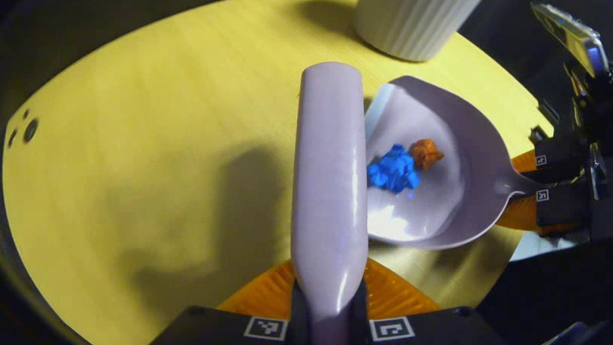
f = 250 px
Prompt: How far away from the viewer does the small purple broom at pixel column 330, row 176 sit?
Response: Roughly 11 centimeters.

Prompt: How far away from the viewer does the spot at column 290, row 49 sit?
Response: Roughly 24 centimeters.

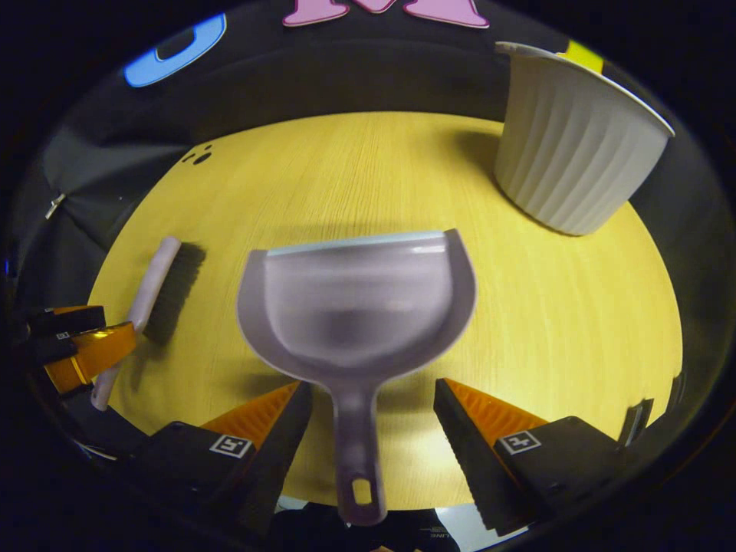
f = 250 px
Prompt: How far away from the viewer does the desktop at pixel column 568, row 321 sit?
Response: Roughly 17 centimeters.

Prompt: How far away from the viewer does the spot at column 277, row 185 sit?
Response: Roughly 28 centimeters.

